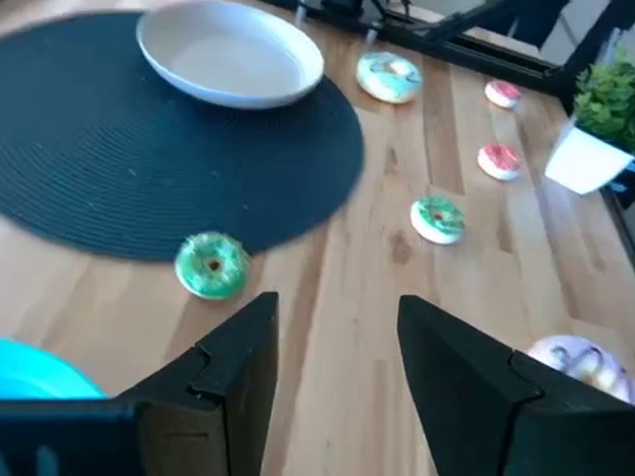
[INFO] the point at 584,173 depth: 49.4 centimeters
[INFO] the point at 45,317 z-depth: 26.1 centimeters
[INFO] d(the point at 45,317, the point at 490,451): 27.7 centimeters
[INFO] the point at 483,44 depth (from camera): 69.4 centimeters
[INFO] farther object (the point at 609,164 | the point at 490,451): The point at 609,164
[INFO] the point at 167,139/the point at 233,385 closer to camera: The point at 233,385
